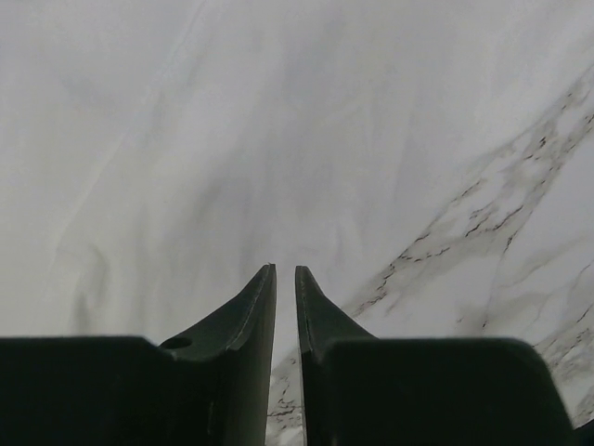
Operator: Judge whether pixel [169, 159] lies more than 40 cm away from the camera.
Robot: no
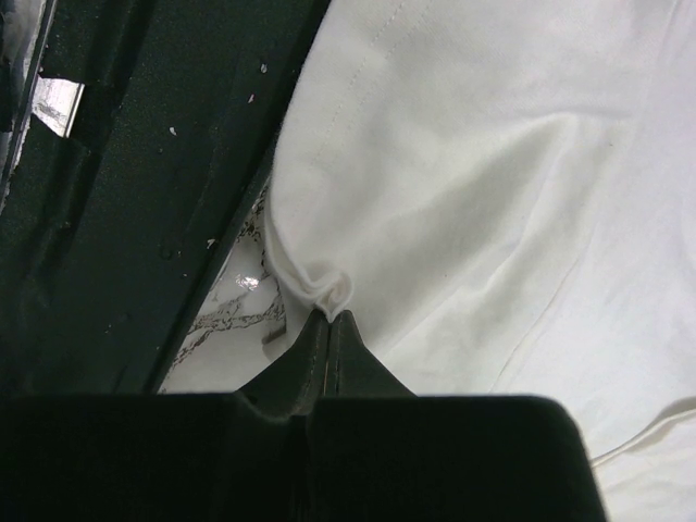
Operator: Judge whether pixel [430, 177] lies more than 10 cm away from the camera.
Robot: yes
